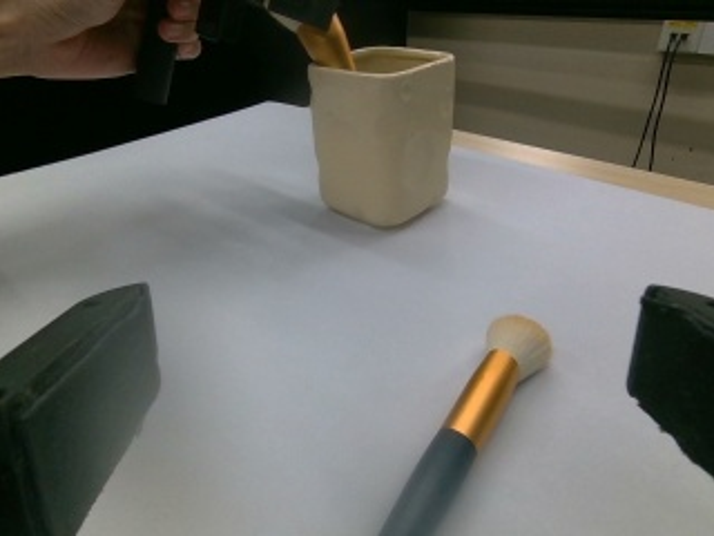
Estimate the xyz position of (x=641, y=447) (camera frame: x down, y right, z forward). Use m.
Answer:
(0.071, 0.112, 0.192)

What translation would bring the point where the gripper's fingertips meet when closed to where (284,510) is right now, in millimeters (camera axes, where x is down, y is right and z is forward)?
(81, -33, 65)

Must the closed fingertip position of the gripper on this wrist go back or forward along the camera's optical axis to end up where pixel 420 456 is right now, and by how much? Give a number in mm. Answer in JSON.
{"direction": "forward", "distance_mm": 81}

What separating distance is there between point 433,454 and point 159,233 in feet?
0.898

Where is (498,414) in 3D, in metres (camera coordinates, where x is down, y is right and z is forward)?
(0.059, 0.057, 0.195)

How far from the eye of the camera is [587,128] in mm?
1395

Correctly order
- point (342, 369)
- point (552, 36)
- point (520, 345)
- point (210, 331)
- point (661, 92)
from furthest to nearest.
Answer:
point (552, 36), point (661, 92), point (210, 331), point (342, 369), point (520, 345)

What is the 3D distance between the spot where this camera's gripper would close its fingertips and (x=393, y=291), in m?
0.176

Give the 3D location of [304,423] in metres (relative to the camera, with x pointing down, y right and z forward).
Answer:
(0.068, -0.023, 0.210)

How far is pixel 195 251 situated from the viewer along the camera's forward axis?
33.9 cm

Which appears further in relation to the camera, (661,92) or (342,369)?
(661,92)

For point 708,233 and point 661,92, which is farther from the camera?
point 661,92

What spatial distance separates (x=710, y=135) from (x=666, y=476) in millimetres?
1356

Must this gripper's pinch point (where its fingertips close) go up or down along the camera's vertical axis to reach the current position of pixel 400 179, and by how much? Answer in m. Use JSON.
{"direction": "up", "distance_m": 0.068}

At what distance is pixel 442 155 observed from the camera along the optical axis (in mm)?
349

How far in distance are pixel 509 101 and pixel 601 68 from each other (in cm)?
27.1

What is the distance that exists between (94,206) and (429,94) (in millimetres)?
295

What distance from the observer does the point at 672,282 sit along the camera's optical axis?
0.282 metres

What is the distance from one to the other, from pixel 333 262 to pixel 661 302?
0.808ft

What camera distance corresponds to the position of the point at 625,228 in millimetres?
336

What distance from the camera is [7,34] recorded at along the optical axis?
11.08 inches

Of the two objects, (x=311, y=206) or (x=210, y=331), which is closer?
(x=210, y=331)

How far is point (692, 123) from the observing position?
1.234 metres

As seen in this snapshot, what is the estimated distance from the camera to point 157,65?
341mm

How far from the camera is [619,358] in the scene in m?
0.233

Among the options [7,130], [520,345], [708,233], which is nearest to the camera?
[520,345]

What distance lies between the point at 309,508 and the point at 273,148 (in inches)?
15.92
